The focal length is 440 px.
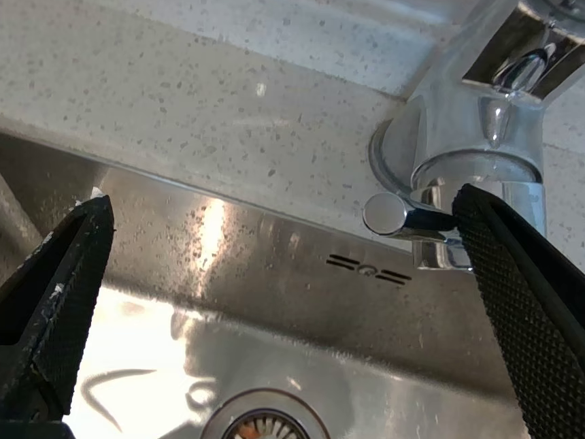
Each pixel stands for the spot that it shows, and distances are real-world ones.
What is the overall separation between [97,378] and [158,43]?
0.280 meters

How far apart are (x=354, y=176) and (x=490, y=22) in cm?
9.9

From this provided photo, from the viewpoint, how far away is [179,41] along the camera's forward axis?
0.263m

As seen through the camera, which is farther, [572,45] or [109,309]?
[109,309]

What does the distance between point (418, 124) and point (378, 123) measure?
4.1 centimetres

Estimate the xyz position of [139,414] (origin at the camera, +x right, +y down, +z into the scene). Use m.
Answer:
(-0.132, 0.168, 0.367)

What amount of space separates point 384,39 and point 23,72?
213mm

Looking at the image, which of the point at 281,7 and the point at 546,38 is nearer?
the point at 546,38

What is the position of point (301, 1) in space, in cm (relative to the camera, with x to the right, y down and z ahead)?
(0.5, -13.3, 27.6)

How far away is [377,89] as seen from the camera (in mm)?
275

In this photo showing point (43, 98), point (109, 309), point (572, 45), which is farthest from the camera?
point (109, 309)

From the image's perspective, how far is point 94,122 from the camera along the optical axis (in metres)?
0.238

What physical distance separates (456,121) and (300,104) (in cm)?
9.2

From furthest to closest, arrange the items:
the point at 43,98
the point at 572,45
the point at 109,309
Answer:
the point at 109,309
the point at 43,98
the point at 572,45

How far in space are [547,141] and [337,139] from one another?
0.134 metres

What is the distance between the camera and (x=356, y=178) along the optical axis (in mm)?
261

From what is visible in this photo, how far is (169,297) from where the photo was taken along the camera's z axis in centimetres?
40.6

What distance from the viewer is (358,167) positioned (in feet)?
0.862

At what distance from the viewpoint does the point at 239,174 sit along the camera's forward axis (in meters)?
0.249

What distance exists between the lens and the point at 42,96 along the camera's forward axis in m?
0.234

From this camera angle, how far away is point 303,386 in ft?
1.354

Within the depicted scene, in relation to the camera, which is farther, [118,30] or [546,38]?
[118,30]

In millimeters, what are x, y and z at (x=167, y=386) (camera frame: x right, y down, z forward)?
(-110, 148, 381)
